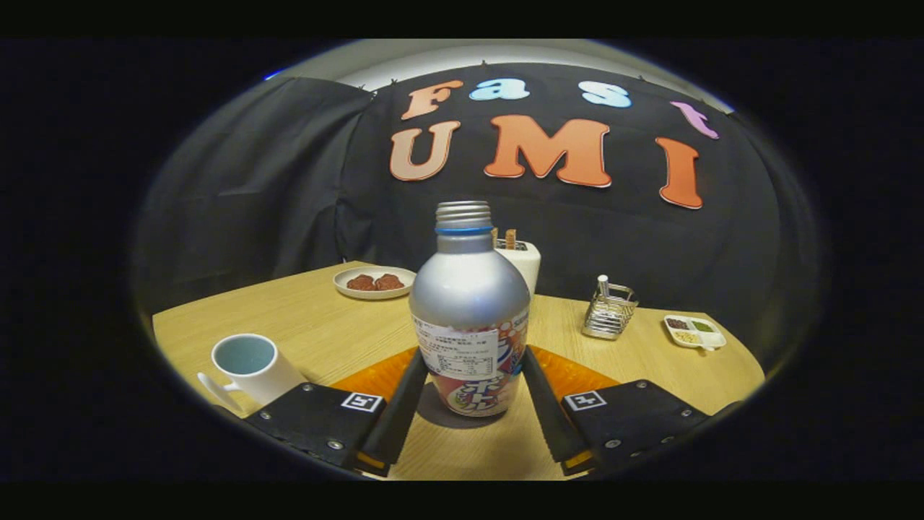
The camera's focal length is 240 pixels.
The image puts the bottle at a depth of 101 millimetres.
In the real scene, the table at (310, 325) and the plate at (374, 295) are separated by 167 millimetres, point to point.
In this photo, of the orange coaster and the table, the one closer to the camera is the orange coaster.
